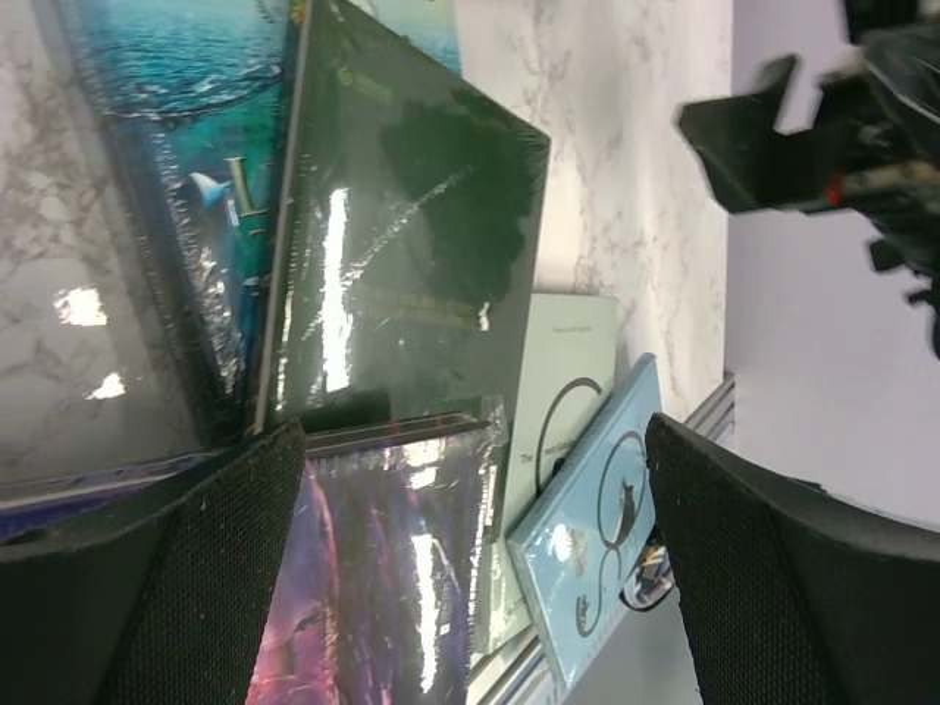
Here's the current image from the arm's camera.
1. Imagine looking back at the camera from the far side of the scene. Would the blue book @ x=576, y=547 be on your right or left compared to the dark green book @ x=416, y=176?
left
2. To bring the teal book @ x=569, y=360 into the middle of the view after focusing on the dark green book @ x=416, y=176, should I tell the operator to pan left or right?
right
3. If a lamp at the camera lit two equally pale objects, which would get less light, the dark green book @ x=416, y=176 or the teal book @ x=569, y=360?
the teal book
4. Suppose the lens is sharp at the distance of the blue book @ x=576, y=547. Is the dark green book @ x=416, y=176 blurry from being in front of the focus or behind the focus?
in front of the focus
